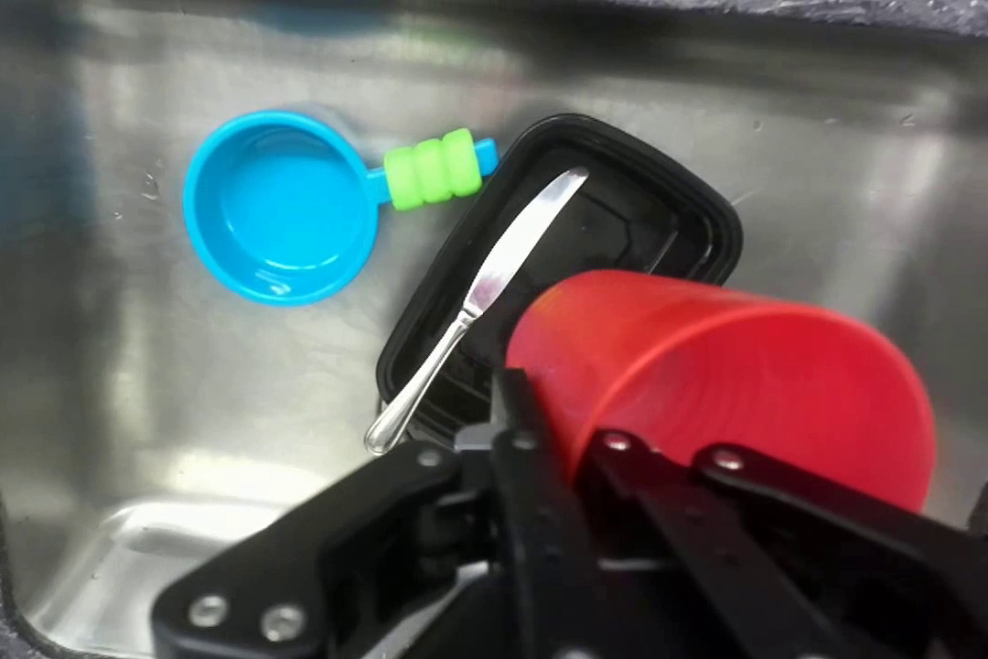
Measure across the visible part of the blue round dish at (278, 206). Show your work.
Physical size ≈ 10.2 cm
Edge pixels: (327, 297), (344, 135)
Size in pixels = √((344 - 327)² + (297 - 135)²) = 163 px
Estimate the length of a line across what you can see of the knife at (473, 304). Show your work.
Physical size ≈ 22.8 cm
Edge pixels: (369, 451), (570, 169)
Size in pixels = √((570 - 369)² + (451 - 169)²) = 346 px
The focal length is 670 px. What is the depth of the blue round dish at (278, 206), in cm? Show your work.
Distance from the camera = focal length · physical size / size in pixels = 670 · 10.2 / 163 = 41.9 cm
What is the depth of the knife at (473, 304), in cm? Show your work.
Distance from the camera = focal length · physical size / size in pixels = 670 · 22.8 / 346 = 44.2 cm
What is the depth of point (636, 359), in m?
0.130
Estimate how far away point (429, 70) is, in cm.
40.3
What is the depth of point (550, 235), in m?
0.441
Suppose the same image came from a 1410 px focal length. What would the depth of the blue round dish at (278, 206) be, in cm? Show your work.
Distance from the camera = focal length · physical size / size in pixels = 1410 · 10.2 / 163 = 88.2 cm
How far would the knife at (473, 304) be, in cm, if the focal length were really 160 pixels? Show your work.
Distance from the camera = focal length · physical size / size in pixels = 160 · 22.8 / 346 = 10.5 cm
